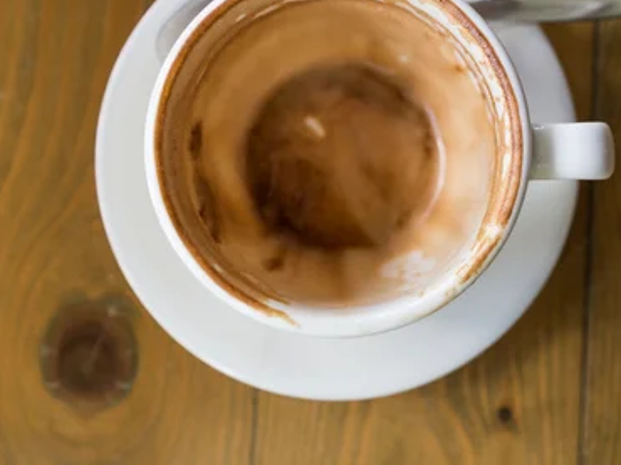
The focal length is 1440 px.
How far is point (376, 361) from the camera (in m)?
0.424
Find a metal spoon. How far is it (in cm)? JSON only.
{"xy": [514, 4], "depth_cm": 42.7}
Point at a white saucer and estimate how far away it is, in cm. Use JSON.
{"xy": [297, 350], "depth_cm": 42.3}
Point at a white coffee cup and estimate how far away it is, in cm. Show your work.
Position in the image: (407, 309)
Opposite edges: (145, 158), (608, 175)
Size in the image = sqrt((608 - 145)^2 + (175 - 158)^2) = 463 px
Physical size ≈ 12.4 cm
Distance from the camera = focal length * physical size / size in the image = 1440 * 12.4 / 463 = 38.6 cm
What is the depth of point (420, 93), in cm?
44.2
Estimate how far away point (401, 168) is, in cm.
44.2
